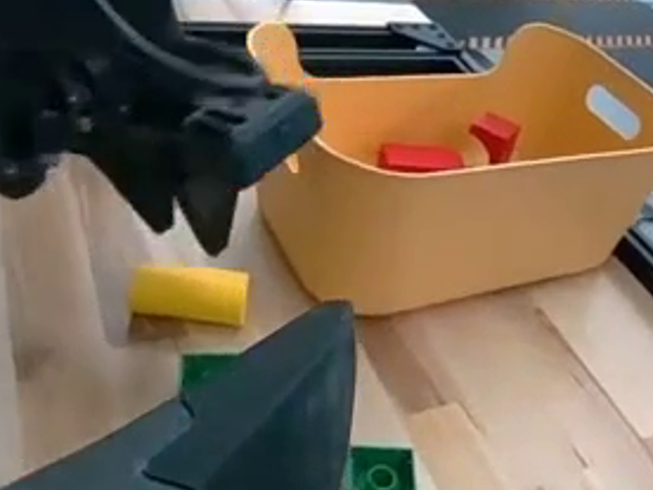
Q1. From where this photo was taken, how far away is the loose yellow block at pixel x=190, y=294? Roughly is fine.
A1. 43 cm

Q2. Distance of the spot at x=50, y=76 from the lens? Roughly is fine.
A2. 31 cm

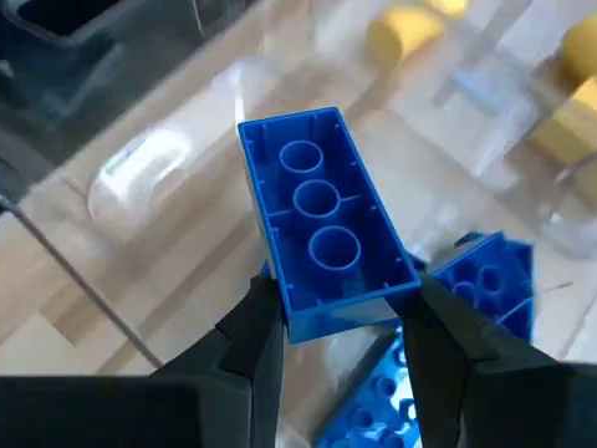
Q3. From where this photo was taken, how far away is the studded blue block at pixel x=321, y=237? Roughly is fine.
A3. 10 cm

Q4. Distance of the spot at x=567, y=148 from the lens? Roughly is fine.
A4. 23 cm

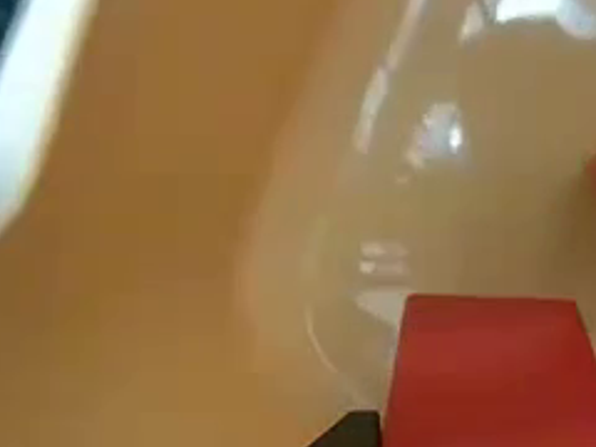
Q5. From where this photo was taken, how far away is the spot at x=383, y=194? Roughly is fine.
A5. 16 cm

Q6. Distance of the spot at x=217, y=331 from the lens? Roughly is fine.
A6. 15 cm

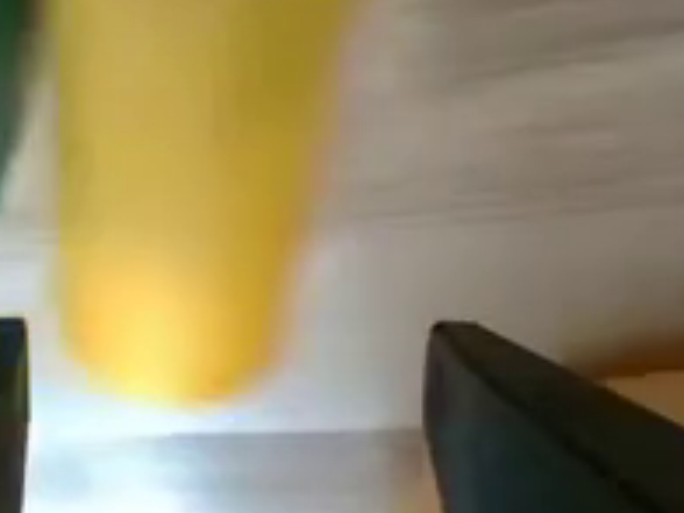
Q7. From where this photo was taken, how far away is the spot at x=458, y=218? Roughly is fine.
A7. 15 cm

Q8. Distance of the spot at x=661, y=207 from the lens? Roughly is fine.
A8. 15 cm

